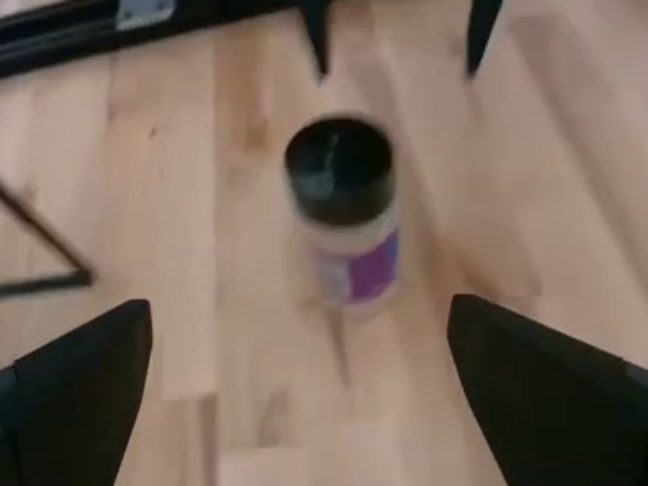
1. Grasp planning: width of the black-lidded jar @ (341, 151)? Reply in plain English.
I'd put it at 41 mm.
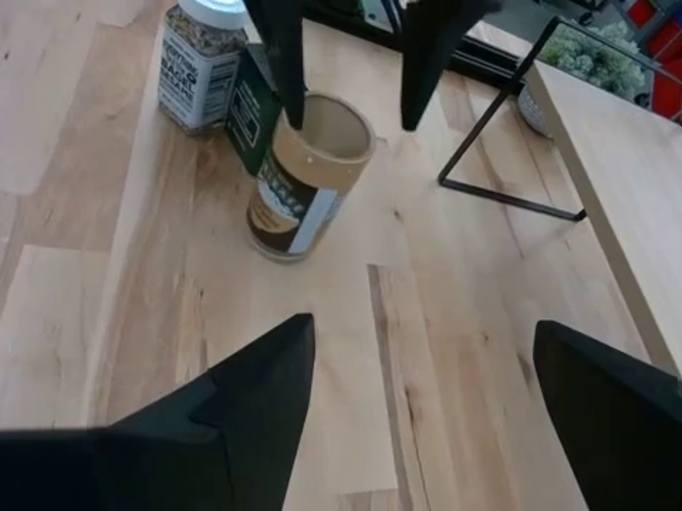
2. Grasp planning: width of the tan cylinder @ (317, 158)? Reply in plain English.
I'd put it at 53 mm.
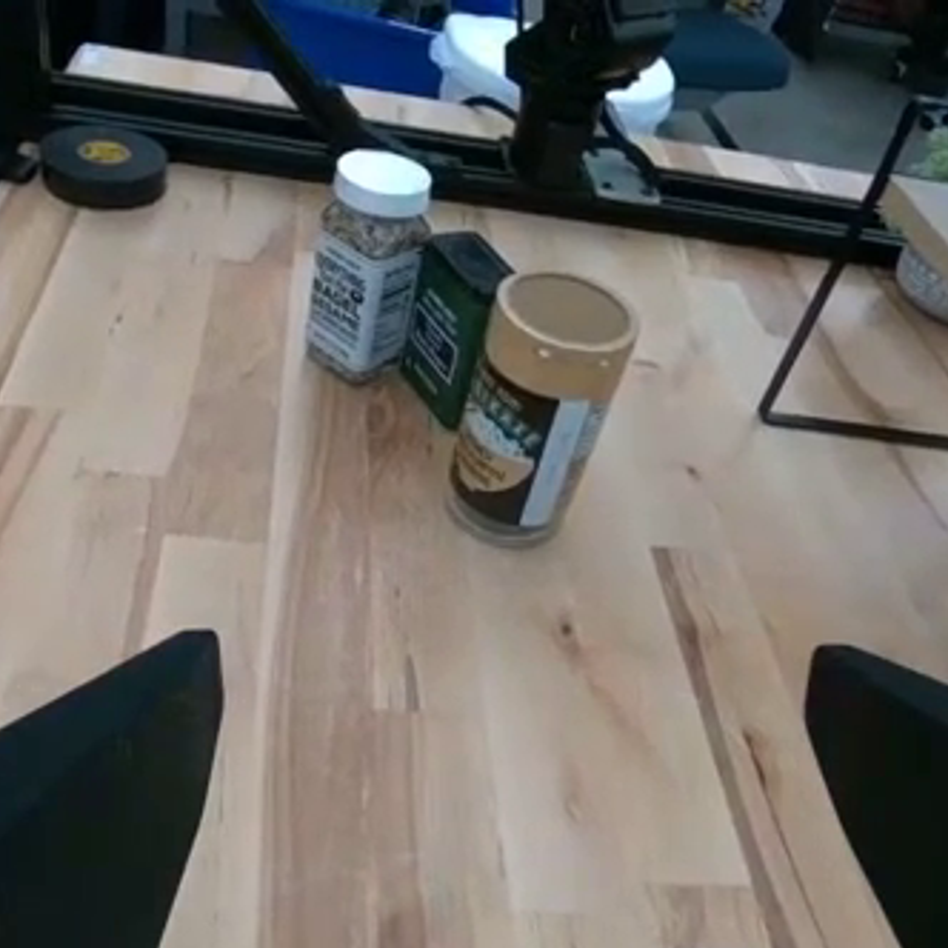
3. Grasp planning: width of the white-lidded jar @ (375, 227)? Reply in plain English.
I'd put it at 51 mm.
